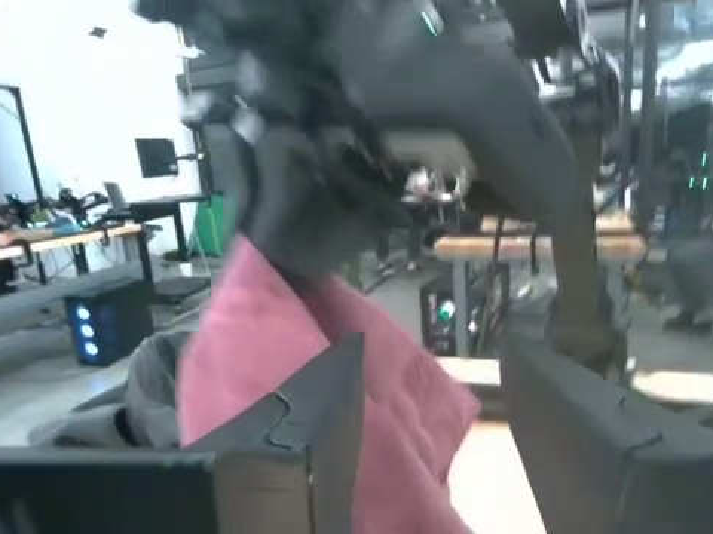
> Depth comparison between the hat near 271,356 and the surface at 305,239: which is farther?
surface at 305,239
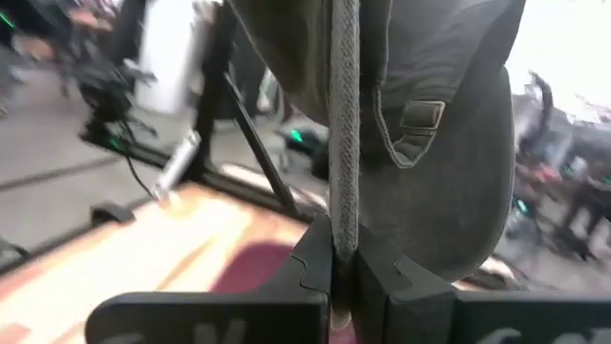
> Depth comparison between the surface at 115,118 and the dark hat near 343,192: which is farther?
surface at 115,118
